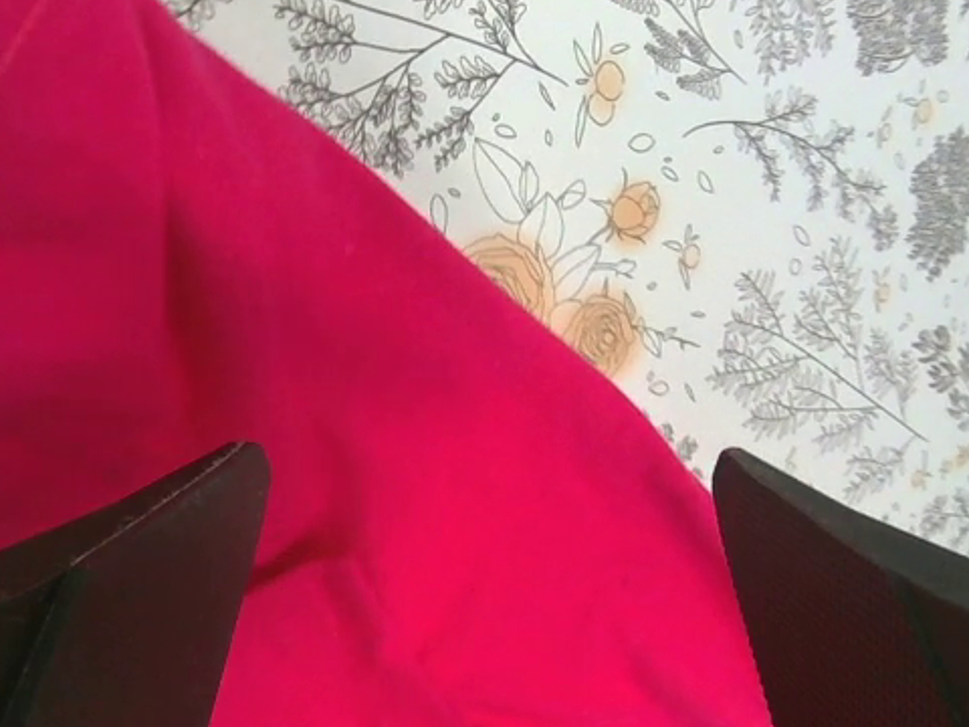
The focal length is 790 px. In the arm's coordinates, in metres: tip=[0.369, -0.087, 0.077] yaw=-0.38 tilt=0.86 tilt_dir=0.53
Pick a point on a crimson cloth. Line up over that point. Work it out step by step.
Crimson cloth: at (128, 269)
Spot straight below the gripper: (369, 407)
Offset right in the picture: about -0.051 m
Offset up in the picture: about 0.037 m
Picture right, in the arm's axes = (cos(yaw), sin(yaw)) = (cos(-0.38), sin(-0.38)) = (0.929, -0.371)
Picture up, in the arm's axes = (-sin(yaw), cos(yaw)) = (0.371, 0.929)
Move = offset right * picture right + offset up * picture up = -0.051 * (0.929, -0.371) + 0.037 * (0.371, 0.929) = (-0.034, 0.053) m
Target = tip + move = (0.369, -0.087) + (-0.034, 0.053) = (0.335, -0.034) m
Distance to move = sqrt((-0.034)^2 + 0.053^2) = 0.063 m
Lined up before the move (within 0.02 m)? 0.063 >= 0.02, so no
